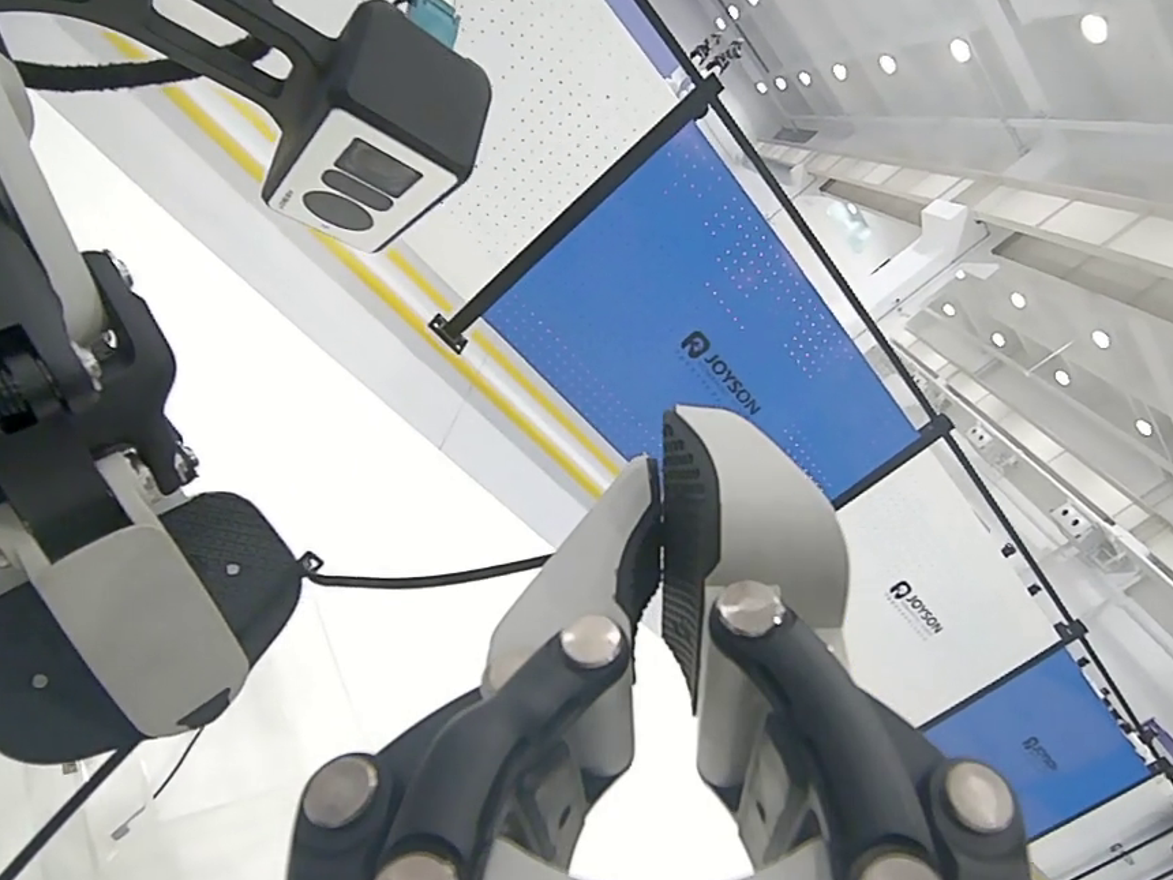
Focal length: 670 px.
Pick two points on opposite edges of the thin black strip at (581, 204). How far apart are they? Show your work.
Real span ≈ 97.0 cm
Edges: (444, 339), (714, 76)
Apparent span = √((714 − 444)² + (339 − 76)²) = 377 px
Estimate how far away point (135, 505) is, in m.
0.105
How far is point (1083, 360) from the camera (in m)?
5.492
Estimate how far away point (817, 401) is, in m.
1.847
